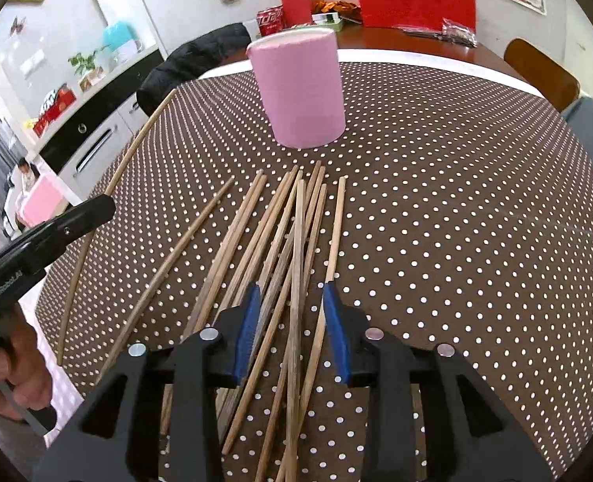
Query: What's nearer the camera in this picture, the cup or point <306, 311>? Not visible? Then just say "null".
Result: point <306, 311>
